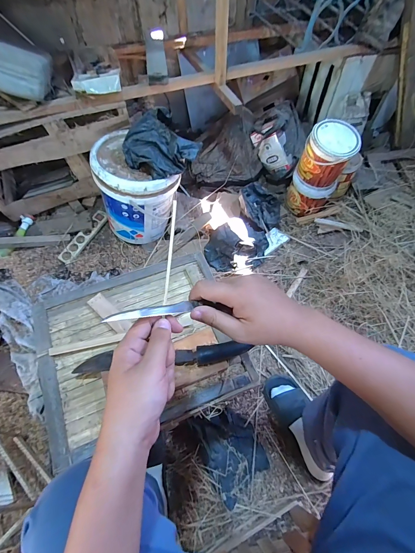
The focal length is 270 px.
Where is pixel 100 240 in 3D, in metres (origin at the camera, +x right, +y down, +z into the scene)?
(-0.459, -0.153, 1.163)

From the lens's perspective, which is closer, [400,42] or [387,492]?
[387,492]

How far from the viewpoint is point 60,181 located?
1147 mm

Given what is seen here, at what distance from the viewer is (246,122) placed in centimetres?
130.4

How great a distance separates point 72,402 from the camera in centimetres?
50.6

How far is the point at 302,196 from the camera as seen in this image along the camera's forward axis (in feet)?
3.914

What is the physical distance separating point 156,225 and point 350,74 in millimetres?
1111

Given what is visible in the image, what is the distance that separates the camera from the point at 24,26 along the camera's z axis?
1.147 m

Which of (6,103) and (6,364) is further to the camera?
(6,103)

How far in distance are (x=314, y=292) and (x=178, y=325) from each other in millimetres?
857

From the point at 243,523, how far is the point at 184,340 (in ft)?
1.721

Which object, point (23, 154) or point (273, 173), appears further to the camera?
point (273, 173)

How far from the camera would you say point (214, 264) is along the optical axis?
3.607 feet

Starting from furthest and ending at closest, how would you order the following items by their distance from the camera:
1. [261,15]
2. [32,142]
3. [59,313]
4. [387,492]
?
[261,15] > [32,142] > [59,313] > [387,492]

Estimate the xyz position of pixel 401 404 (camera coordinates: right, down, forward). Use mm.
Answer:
(226, 150, 316)

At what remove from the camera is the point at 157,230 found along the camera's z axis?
1140 millimetres

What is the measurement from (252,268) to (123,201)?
1.783 ft

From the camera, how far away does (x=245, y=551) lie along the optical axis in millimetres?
590

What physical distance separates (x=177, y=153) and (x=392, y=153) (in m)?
1.152

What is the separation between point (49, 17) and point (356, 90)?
55.10 inches

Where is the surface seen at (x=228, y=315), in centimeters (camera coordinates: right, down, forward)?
(2.6, 4.7, 32.9)

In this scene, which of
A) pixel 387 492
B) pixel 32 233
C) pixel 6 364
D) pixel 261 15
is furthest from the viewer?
pixel 261 15

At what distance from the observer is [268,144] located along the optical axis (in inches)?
50.64
